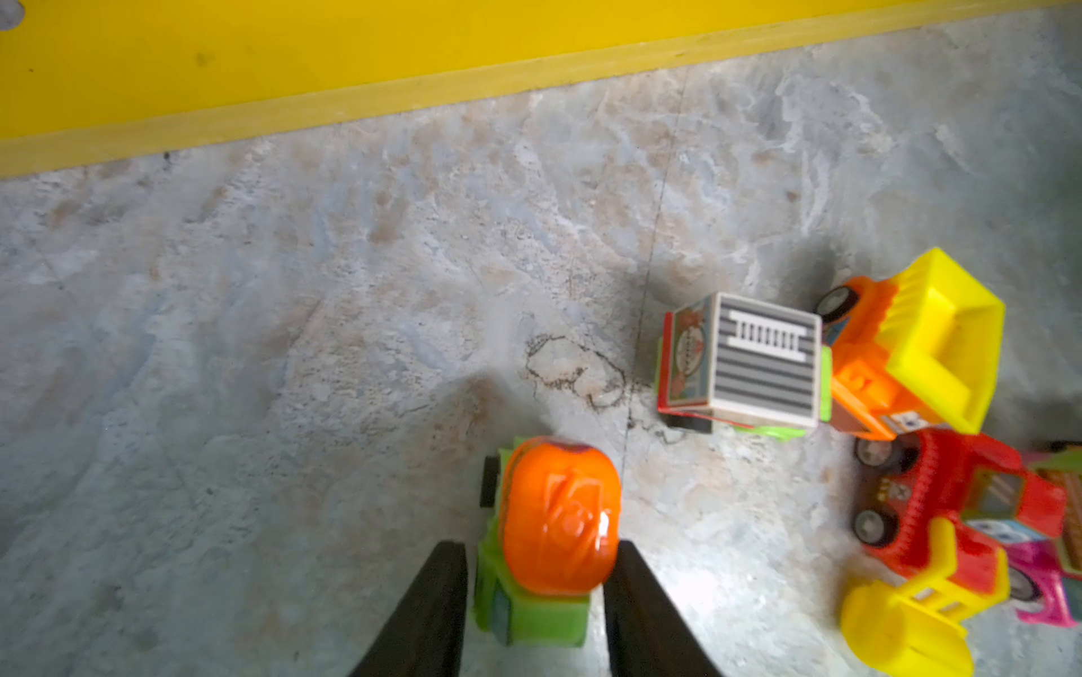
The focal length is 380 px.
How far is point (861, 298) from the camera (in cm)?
11.9
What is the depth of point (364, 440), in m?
0.111
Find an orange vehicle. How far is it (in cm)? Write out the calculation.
Pixel: (914, 328)
Edge pixels: (907, 268), (918, 429)
Size in the image = sqrt((918 - 907)^2 + (429 - 268)^2) = 161 px
Actual size: about 4.3 cm
Depth = focal length * actual size / size in the image = 380 * 4.3 / 161 = 10.1 cm
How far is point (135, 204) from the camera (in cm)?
11.2
